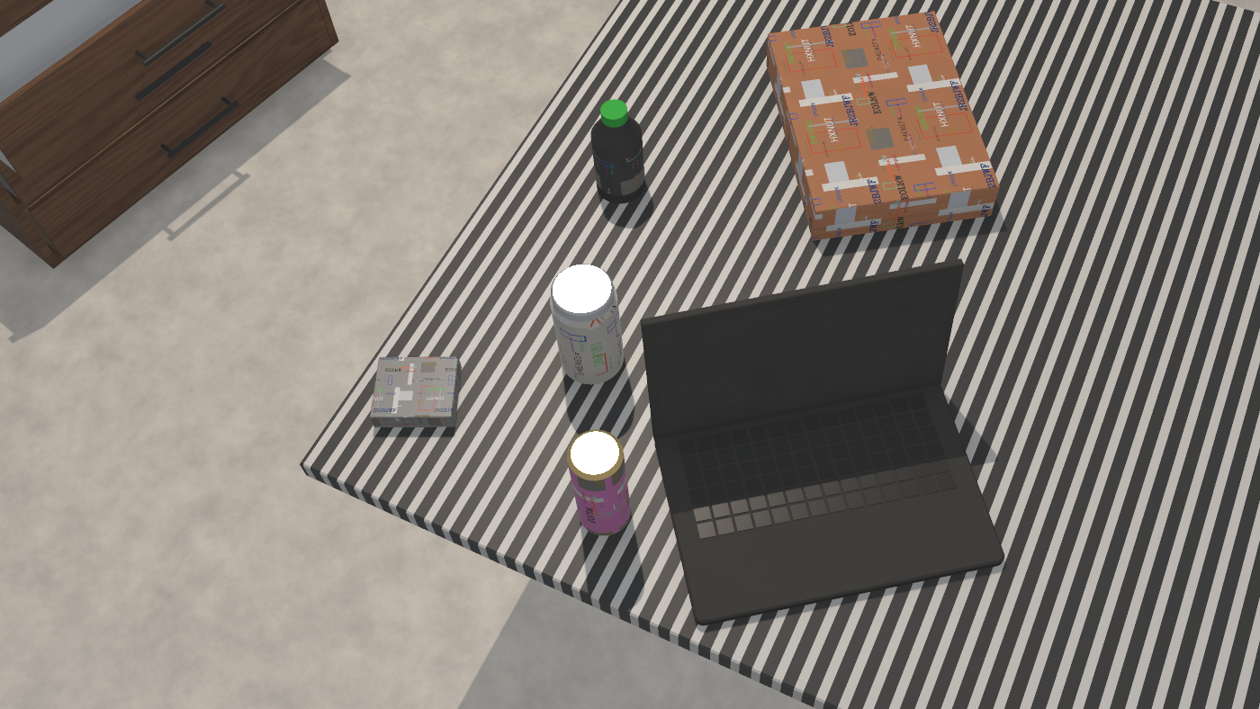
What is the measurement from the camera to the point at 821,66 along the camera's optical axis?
59.91 inches

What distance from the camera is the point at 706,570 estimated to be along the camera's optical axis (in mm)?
1235

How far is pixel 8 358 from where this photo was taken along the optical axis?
216.6 cm

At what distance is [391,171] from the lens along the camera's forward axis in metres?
2.34

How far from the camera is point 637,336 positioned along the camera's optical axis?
55.02 inches

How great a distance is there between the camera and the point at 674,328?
1179mm

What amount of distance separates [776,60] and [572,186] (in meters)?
0.29

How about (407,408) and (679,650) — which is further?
(679,650)

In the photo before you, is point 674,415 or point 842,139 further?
point 842,139

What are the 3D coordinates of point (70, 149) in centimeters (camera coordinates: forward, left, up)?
(213.9, 94.7, 34.7)

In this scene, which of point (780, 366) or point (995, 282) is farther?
point (995, 282)

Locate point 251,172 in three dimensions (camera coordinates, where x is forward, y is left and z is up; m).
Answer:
(2.359, 0.707, 0.340)

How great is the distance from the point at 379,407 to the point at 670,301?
1.118 ft

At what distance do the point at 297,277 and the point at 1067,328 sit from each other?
1.36 metres

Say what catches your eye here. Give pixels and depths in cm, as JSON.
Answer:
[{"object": "box", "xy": [416, 392], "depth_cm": 134.7}]

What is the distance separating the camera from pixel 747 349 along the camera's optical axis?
1224 mm

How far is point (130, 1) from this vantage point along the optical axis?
2157 mm

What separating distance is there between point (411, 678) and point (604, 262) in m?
0.74
